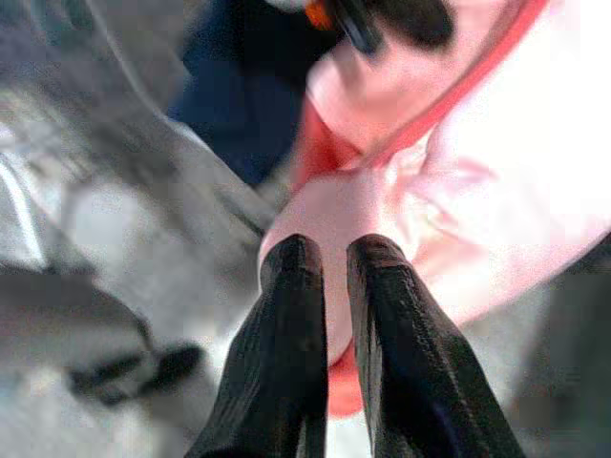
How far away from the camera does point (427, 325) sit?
0.063m

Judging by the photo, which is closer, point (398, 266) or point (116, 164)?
point (398, 266)

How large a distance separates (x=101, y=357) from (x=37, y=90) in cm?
98.6

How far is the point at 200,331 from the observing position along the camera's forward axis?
75.7 cm

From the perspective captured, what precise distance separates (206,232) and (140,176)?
23.7cm

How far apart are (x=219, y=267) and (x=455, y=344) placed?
79.7 centimetres

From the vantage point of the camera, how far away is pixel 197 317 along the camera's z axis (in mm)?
771

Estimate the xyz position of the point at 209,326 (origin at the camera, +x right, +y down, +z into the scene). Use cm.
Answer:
(-18.9, 20.1, 76.2)

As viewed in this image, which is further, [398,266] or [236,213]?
[236,213]

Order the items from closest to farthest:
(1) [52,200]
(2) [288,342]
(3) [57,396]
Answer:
(2) [288,342], (3) [57,396], (1) [52,200]

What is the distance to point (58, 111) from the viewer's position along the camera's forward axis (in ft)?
3.352

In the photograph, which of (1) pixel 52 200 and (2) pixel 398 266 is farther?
(1) pixel 52 200

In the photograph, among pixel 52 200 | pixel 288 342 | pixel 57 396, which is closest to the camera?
pixel 288 342

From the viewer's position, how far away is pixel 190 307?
0.780 metres

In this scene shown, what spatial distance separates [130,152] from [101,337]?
2.318 ft

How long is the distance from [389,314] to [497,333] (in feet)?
2.960

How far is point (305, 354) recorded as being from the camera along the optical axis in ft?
0.196

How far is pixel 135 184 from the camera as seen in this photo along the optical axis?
0.925 metres

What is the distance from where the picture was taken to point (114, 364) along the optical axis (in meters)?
0.412

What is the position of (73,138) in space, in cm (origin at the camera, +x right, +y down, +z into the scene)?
(-59.0, -22.3, 97.6)

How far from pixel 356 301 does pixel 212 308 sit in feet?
2.433

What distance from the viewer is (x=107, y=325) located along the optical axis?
0.387 metres

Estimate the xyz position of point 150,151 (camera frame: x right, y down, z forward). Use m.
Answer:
(-0.395, -0.191, 0.979)
